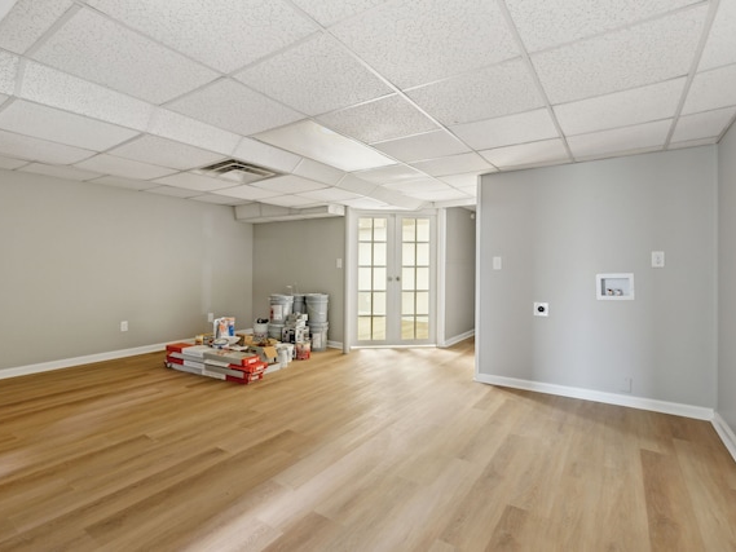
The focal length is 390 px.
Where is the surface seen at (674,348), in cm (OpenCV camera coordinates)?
(263, 62, 345)

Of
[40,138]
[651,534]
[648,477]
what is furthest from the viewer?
[40,138]

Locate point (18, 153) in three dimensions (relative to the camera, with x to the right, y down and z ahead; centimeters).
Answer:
(-309, -109, 335)

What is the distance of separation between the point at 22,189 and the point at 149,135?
2.68 m

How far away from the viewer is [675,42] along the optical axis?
73.5 inches

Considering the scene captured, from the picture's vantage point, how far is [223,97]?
2496 millimetres

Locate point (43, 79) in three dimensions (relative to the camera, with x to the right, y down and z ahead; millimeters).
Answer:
(-1874, -1134, 2192)

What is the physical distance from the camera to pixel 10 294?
4231mm

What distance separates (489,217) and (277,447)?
10.2 feet

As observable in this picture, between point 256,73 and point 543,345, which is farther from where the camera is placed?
point 543,345

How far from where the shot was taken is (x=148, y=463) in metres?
2.45

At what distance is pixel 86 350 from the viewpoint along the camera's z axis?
4.88 metres

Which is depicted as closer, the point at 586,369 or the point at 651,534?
the point at 651,534

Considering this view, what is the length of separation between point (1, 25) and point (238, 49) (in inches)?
41.4

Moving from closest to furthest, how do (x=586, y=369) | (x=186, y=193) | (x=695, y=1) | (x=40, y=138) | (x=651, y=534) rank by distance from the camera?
(x=695, y=1) → (x=651, y=534) → (x=40, y=138) → (x=586, y=369) → (x=186, y=193)

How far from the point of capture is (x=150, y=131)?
2.78 metres

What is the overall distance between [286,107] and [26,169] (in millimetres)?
3564

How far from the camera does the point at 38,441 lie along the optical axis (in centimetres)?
270

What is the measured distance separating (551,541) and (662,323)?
2.53 m

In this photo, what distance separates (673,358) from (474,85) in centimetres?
294

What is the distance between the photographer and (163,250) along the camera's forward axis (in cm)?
571

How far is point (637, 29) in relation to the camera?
1776 millimetres

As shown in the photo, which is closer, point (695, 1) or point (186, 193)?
point (695, 1)
